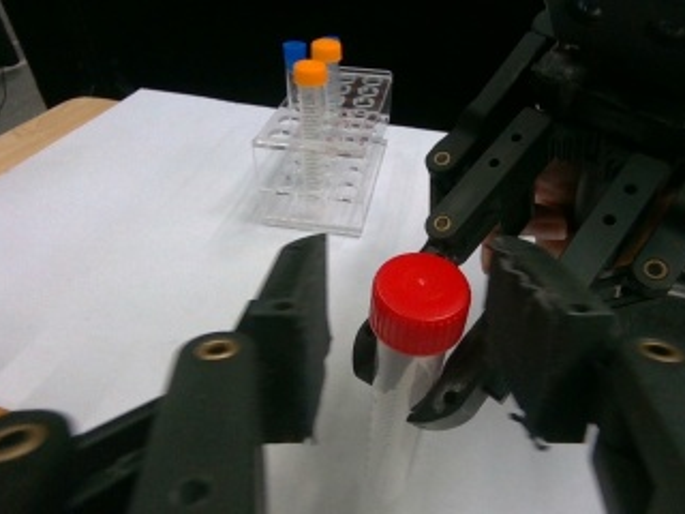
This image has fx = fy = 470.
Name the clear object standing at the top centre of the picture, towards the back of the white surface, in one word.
Rack
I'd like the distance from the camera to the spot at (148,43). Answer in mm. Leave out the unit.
1183
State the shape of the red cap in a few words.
A short, ridged cylinder
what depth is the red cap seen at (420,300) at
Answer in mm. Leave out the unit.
95
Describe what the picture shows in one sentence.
Black robotic grippers surround a clear tube with a red cap above a white surface, while a clear rack holding tubes with orange and blue caps stands behind.
